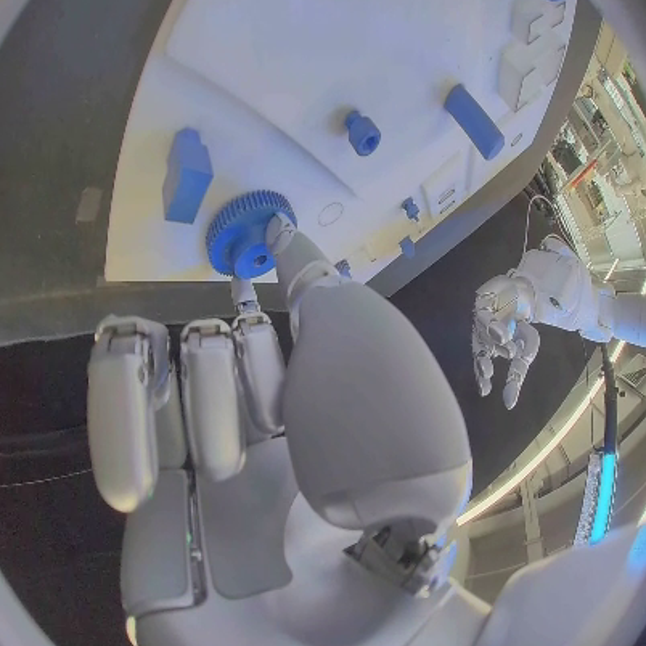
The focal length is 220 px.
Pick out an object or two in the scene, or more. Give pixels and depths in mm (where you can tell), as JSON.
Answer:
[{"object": "blue block", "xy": [185, 174], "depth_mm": 55}, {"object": "board", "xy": [363, 20]}, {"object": "gear", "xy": [249, 232], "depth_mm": 120}]

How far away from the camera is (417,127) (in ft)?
0.338

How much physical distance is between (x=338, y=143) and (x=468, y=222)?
20.34 inches

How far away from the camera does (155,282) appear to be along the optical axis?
0.124m

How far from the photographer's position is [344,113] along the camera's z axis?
0.079 meters

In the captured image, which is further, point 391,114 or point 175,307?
point 175,307

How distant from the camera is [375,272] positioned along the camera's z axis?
0.391 m

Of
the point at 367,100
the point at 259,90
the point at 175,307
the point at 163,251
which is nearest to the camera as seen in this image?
the point at 259,90

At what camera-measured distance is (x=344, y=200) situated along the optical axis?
0.161 meters

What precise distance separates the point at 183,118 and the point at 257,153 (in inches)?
1.58

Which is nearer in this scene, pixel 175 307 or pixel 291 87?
pixel 291 87

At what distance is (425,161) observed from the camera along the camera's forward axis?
16.1cm

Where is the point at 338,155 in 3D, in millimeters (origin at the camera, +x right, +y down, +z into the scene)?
(9, -70, 100)

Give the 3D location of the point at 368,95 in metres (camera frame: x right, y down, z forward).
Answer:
(0.022, -0.081, 0.075)

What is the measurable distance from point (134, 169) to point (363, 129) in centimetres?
10.0

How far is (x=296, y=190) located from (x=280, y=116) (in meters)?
0.060

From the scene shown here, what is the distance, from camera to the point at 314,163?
0.373 feet

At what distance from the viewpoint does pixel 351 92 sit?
0.071 meters
